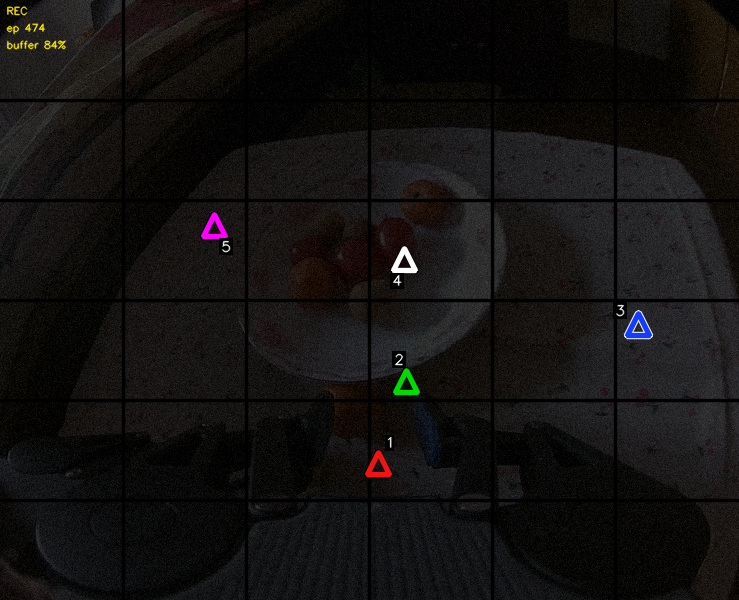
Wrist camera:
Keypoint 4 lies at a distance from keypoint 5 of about 235 millimeters.
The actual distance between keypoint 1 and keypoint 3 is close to 188 millimeters.
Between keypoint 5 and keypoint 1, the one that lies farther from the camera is keypoint 5.
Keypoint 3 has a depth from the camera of 176 millimeters.
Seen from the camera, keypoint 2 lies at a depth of 204 millimeters.
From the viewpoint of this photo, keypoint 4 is 225 millimeters away.
